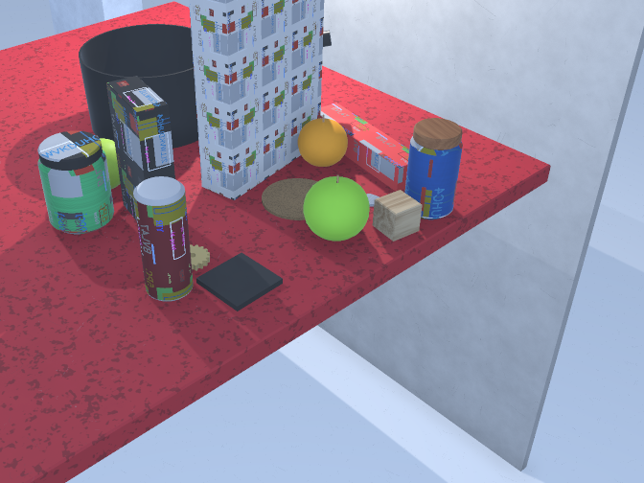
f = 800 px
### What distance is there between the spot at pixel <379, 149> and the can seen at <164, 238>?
37.7 centimeters

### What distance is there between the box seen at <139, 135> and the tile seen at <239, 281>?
19.7 centimeters

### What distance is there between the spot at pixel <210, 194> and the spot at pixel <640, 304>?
149.2 centimeters

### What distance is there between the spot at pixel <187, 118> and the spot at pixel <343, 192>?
31.9 centimeters

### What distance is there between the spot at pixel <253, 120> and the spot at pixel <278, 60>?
8.1 centimeters

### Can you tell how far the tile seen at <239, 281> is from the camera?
89.3 centimeters

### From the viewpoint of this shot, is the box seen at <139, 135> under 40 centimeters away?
no

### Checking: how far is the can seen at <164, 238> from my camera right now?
81.7 centimeters

